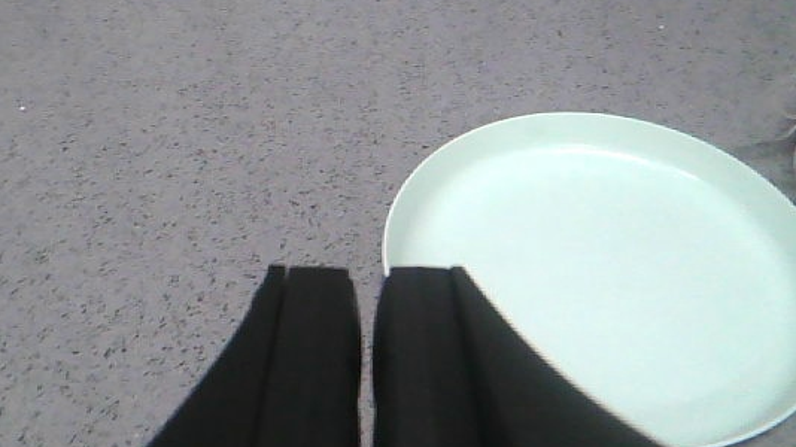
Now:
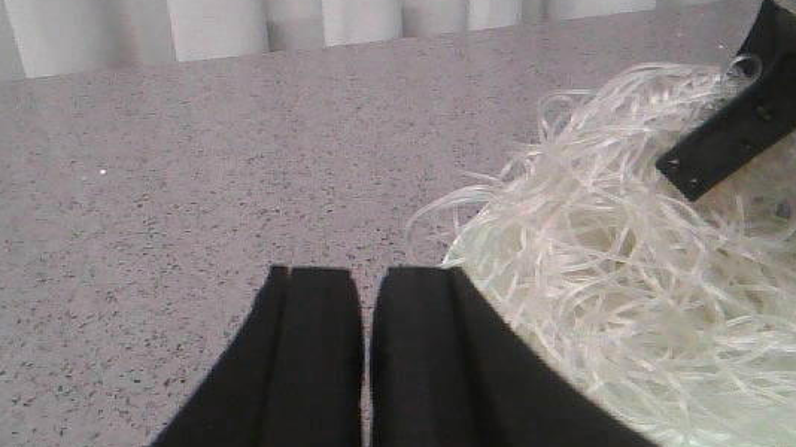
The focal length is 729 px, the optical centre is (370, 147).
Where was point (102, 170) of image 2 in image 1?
[21, 106]
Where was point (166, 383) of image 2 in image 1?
[106, 354]
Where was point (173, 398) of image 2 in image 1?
[115, 370]
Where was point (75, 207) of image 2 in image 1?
out of view
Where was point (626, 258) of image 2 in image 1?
moved
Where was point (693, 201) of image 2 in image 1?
moved
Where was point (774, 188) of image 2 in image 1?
moved
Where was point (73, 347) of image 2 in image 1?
[6, 317]
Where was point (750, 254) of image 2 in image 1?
moved
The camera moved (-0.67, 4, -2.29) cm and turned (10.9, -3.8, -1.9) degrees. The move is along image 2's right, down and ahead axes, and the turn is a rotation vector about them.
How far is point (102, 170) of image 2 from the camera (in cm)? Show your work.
Same point in image 1: (21, 106)
Lens distortion: small
Without the rotation = (21, 106) rotated by (-10.9, 3.8, 1.9) degrees = (76, 234)
Parallax in y = 234 - 170 = 64 px
Pixels from centre = 234 - 147 = 87 px
Depth = (focal length * move down - pixels from centre * move ahead) / parallax = (729 * 4 - 87 * (-2.29)) / 64 = (2916 - (-199.23)) / 64 = 3115.23 / 64 = 48.7 cm
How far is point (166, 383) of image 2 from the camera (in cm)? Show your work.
Same point in image 1: (106, 354)
Lens distortion: small
Without the rotation = (106, 354) rotated by (-10.9, 3.8, 1.9) degrees = (133, 499)
Parallax in y = 499 - 383 = 116 px
Pixels from centre = 499 - 147 = 352 px
Depth = (focal length * move down - pixels from centre * move ahead) / parallax = (729 * 4 - 352 * (-2.29)) / 116 = (2916 - (-806.08)) / 116 = 3722.08 / 116 = 32.1 cm
